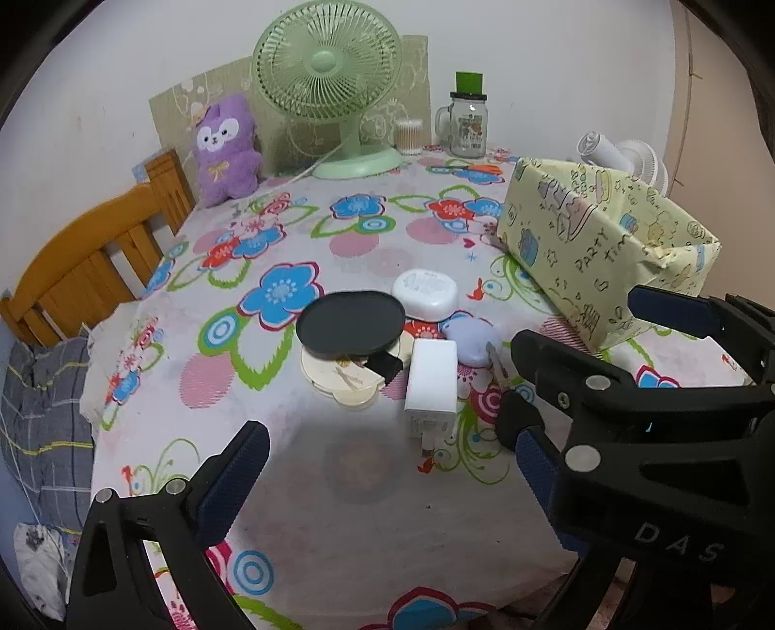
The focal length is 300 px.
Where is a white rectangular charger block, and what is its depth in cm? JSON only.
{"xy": [431, 392], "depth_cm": 14.6}
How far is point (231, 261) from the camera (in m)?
0.308
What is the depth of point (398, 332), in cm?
18.6
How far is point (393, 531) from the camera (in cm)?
13.3
